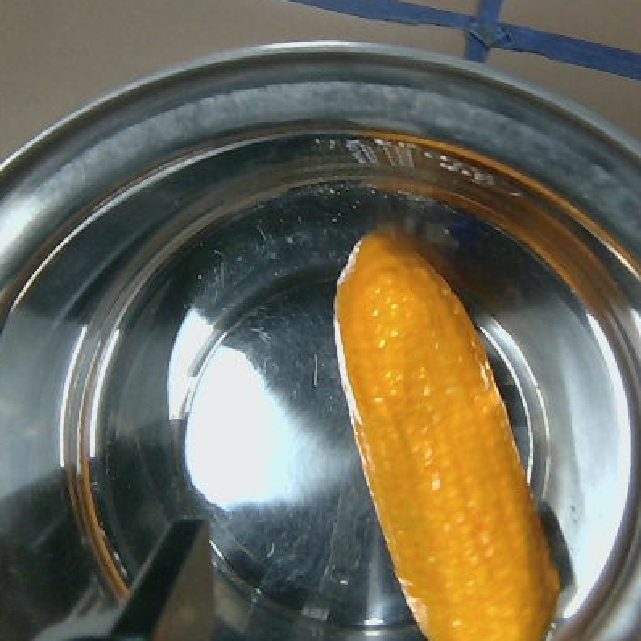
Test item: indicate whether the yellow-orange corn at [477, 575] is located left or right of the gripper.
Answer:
Right.
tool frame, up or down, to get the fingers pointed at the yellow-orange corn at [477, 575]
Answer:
Down.
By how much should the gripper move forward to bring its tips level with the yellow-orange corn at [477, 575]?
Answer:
2.7 in.
